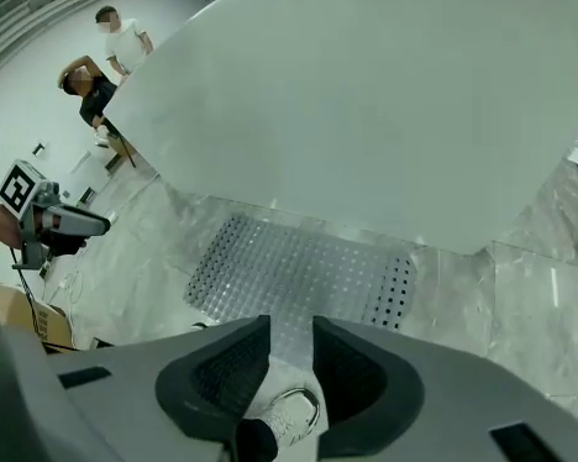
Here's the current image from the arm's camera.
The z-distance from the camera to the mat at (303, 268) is 52.9 cm.
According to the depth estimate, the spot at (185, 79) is 30.2 cm from the camera.
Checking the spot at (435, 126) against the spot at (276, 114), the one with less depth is the spot at (435, 126).
